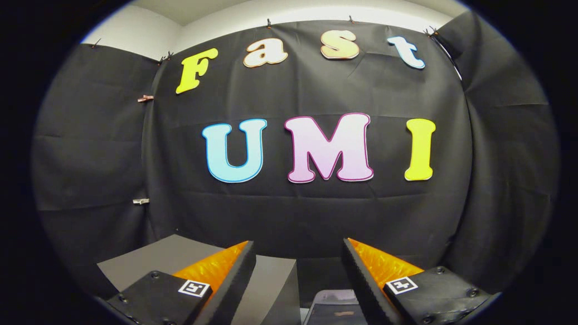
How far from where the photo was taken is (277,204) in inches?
31.33

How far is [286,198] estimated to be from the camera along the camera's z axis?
0.790m

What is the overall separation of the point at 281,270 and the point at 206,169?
0.705 meters

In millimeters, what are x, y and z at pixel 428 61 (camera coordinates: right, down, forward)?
(772, -684, 637)

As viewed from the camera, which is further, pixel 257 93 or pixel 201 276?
pixel 257 93

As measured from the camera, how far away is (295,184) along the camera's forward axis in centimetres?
78.5

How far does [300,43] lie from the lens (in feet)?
2.485

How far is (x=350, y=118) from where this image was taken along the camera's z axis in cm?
73.3

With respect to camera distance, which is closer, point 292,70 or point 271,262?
point 271,262

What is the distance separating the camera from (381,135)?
2.336 feet

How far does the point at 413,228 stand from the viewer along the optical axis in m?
0.682

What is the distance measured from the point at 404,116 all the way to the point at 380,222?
1.871ft

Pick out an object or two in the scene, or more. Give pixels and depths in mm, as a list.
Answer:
- grey flat-topped block [265,302]: 198 mm

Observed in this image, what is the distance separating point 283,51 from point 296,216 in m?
0.938

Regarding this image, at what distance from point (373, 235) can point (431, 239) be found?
0.373 meters

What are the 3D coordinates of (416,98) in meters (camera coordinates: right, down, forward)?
(0.609, -0.369, 0.675)

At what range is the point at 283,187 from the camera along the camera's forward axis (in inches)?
31.23
